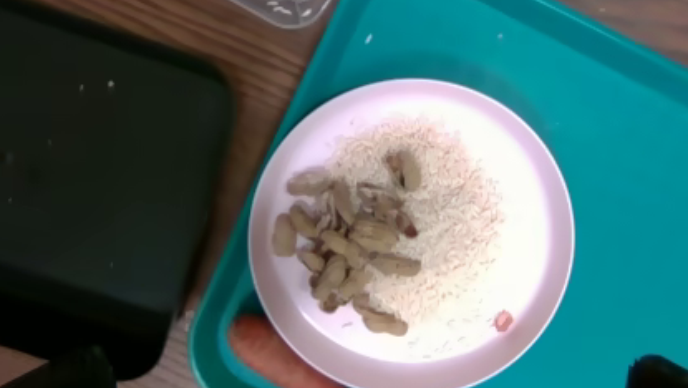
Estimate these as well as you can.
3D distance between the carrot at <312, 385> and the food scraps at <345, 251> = 8.4 cm
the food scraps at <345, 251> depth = 30.6 cm
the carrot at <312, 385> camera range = 32.0 cm
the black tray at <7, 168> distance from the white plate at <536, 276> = 32.4 cm
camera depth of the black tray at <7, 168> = 33.2 cm
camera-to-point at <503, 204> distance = 31.4 cm
